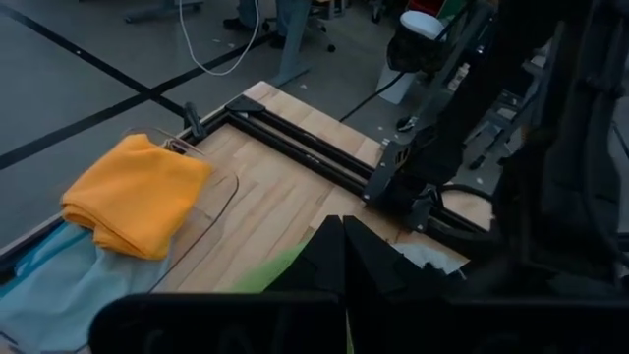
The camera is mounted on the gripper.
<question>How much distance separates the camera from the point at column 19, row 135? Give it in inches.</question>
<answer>61.1</answer>
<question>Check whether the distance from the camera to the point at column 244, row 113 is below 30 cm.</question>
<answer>No</answer>
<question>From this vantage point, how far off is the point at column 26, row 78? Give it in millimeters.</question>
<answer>1833</answer>
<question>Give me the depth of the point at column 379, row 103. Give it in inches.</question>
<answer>108.7</answer>
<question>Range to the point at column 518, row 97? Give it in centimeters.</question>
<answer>239.7</answer>
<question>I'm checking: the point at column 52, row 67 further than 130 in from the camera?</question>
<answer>No</answer>
